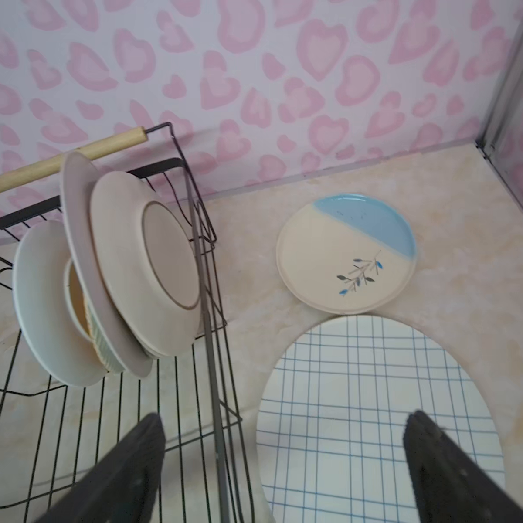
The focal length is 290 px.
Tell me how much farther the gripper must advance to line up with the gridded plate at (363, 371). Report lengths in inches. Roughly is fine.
8 inches
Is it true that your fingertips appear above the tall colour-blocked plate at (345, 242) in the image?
no
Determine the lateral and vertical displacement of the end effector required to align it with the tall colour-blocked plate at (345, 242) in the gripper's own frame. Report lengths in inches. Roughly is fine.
4 inches to the right and 4 inches down
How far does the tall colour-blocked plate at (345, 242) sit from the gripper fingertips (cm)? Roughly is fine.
39 centimeters
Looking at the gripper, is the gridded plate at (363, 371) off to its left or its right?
right
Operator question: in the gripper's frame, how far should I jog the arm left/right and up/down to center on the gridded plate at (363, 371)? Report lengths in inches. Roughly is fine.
4 inches to the right and 7 inches down
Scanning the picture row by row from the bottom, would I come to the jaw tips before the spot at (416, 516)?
no
